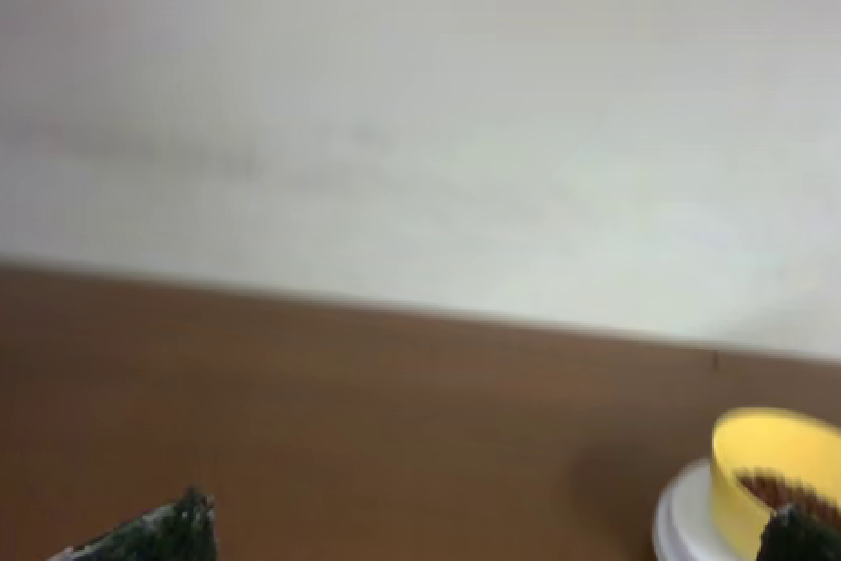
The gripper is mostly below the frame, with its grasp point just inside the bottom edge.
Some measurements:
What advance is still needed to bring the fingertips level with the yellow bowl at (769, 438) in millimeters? 243
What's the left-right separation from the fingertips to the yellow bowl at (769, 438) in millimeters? right 178
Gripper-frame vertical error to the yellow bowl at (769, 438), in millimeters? down 162
